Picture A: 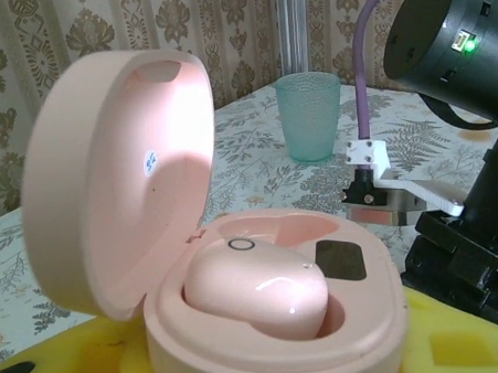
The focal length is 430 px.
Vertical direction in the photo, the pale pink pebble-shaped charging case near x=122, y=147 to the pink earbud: down.
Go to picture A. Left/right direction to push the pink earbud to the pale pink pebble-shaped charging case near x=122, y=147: left.
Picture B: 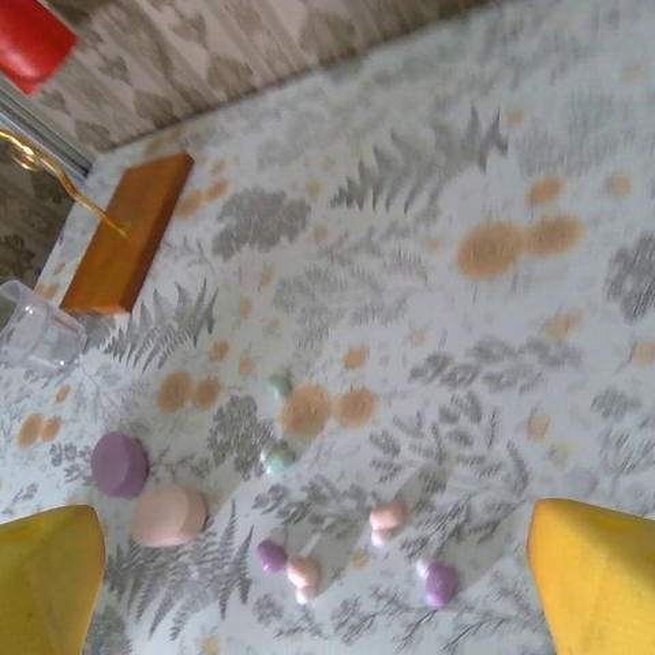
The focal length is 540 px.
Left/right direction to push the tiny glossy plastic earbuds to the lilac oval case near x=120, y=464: left.
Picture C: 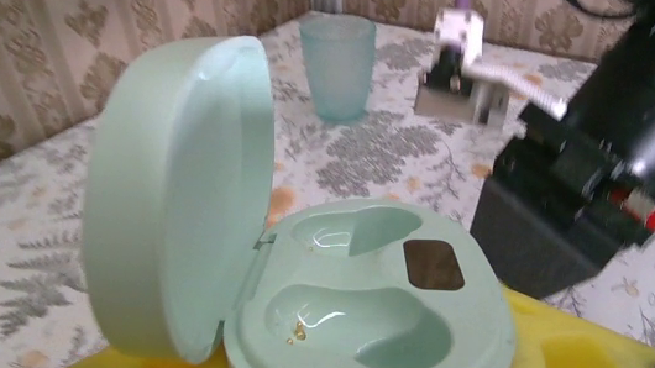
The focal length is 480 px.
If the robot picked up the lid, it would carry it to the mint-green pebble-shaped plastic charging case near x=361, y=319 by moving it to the right in the frame.
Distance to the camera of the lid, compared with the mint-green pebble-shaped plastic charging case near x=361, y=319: closer.
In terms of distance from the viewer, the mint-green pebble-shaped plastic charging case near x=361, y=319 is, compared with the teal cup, closer.
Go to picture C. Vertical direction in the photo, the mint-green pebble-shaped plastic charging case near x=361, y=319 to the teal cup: up.
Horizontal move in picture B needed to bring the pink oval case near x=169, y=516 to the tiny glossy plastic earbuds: right.
